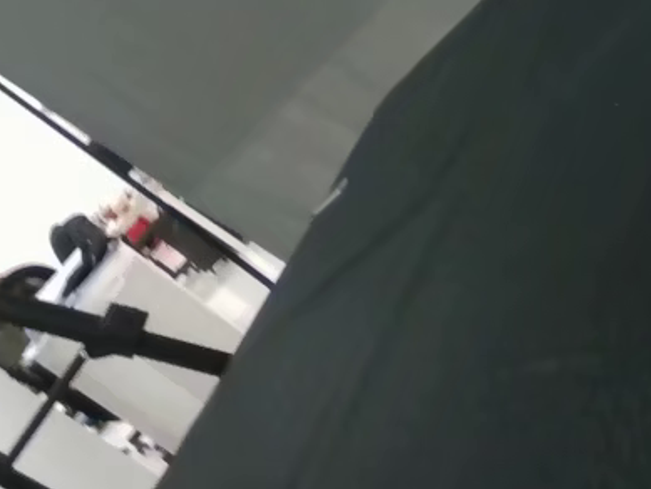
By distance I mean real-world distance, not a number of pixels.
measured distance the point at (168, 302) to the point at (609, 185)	2.470 m.
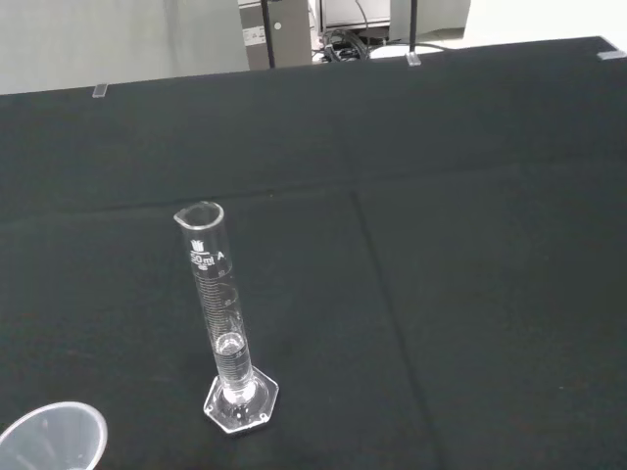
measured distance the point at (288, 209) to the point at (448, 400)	0.293 m.
